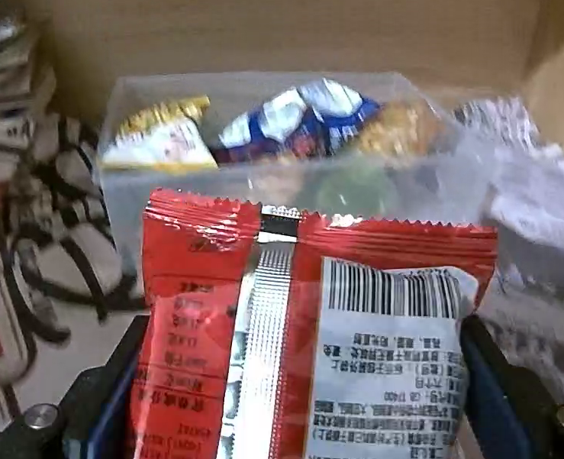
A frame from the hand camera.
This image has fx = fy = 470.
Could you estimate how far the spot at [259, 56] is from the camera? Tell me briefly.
0.404 meters, roughly.

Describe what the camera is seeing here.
A shiny red packet with a silver seam down its middle and a white printed label is in front, between dark gripper fingers. Behind it, a clear plastic container holds several small wrapped items. A pale surface with dark curving lines is on the left, and a light brown surface is at the back.

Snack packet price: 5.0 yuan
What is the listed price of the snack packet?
5.0 yuan

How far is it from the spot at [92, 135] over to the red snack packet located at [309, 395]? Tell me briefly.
About 0.307 meters.

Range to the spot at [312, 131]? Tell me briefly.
Depth: 0.286 meters.

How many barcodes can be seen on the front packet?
There is one barcode on it.

